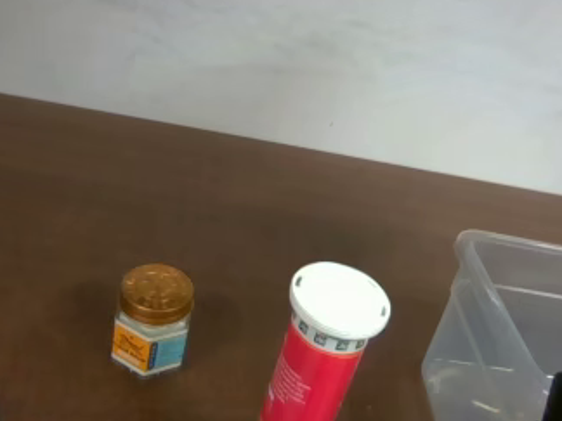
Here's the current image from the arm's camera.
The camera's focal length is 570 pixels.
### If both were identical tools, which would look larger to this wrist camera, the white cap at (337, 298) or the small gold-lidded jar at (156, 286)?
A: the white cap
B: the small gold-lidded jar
A

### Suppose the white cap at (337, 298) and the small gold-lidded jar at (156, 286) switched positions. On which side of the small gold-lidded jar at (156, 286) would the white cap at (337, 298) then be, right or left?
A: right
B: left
B

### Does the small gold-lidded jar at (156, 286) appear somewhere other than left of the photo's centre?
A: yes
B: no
B

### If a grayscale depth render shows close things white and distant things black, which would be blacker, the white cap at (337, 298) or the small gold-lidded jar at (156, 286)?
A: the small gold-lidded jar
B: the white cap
A

